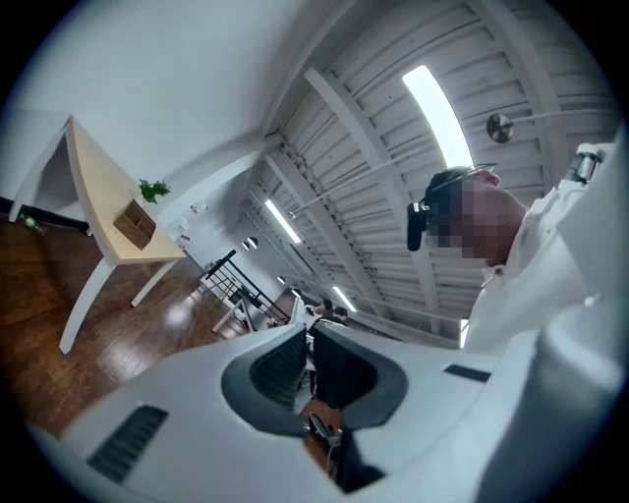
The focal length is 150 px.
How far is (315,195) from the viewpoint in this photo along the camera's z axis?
2578 millimetres

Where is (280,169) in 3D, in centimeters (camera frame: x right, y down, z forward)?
(-55.5, -134.3, 224.6)

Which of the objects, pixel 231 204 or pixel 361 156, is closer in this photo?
pixel 361 156

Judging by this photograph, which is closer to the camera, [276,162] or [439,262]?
[439,262]

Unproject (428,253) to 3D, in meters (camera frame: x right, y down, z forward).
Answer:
(1.645, 0.047, 1.849)

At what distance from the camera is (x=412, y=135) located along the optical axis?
1.080 metres

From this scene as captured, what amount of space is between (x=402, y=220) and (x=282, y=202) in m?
2.911

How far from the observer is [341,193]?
2242 mm

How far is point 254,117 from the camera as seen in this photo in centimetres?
141.9

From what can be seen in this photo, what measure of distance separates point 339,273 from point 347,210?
2.267m

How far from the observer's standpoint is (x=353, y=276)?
121.05 inches

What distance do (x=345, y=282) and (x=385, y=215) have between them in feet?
9.188

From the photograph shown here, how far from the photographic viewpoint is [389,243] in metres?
2.291

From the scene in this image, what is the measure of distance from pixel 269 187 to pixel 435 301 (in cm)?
435.5

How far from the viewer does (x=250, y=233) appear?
4.626 meters

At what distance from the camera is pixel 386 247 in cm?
239.1

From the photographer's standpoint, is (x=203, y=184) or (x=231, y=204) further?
(x=231, y=204)

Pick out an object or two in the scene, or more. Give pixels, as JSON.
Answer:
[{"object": "light wooden table", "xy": [99, 221]}]
